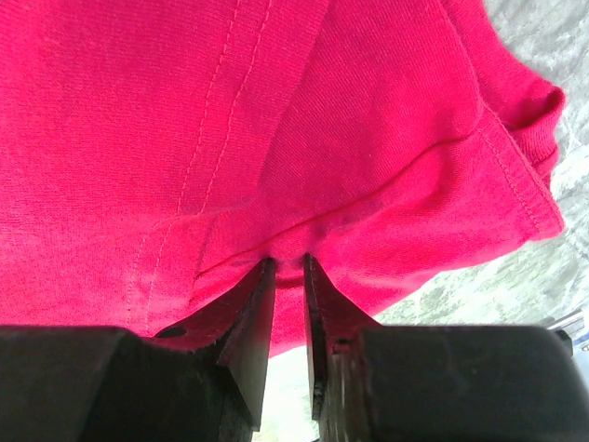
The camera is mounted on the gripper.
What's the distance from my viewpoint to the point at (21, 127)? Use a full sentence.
The distance between the lens and the point at (21, 127) is 0.089m.
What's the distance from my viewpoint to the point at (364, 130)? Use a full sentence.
The distance between the lens and the point at (364, 130) is 0.116m.
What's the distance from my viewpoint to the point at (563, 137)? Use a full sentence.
The distance between the lens and the point at (563, 137) is 0.145m.
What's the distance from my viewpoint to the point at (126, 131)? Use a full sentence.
The distance between the lens and the point at (126, 131) is 0.096m.
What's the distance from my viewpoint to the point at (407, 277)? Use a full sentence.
The distance between the lens and the point at (407, 277) is 0.156m.
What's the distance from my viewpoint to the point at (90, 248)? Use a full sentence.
The distance between the lens and the point at (90, 248) is 0.119m.
